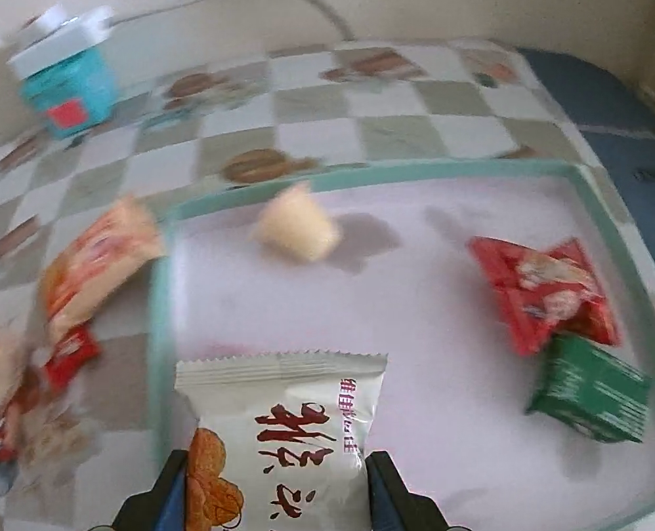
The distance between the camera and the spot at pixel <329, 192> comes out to 26.1 centimetres.
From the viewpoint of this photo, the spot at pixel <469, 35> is 42.6 centimetres away.
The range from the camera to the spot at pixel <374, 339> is 21.8 centimetres.
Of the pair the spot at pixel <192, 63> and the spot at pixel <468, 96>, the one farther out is the spot at pixel <192, 63>.
